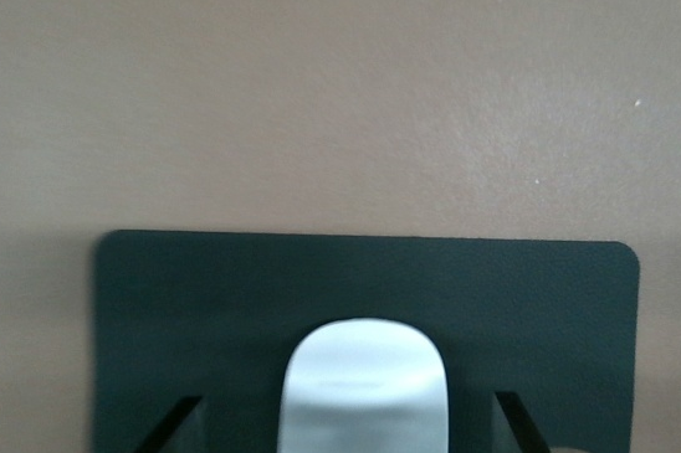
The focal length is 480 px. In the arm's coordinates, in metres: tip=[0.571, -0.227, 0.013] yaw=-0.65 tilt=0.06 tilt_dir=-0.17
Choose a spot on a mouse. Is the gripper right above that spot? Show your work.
Mouse: at (361, 415)
Spot straight below the gripper: (352, 397)
Error right in the picture ≈ 0.003 m
Error up in the picture ≈ -0.007 m
Picture right, in the arm's axes = (cos(yaw), sin(yaw)) = (cos(-0.65), sin(-0.65)) = (0.796, -0.605)
Picture up, in the arm's axes = (-sin(yaw), cos(yaw)) = (0.605, 0.796)
Move = error right × picture right + error up × picture up = 0.003 × (0.796, -0.605) + (-0.007) × (0.605, 0.796) = (-0.002, -0.007) m
Target = tip + move = (0.571, -0.227) + (-0.002, -0.007) = (0.569, -0.234) m
Length of the move = √((-0.002)² + (-0.007)²) = 0.007 m
Lined up (within 0.02 m)? 0.007 < 0.02, so yes
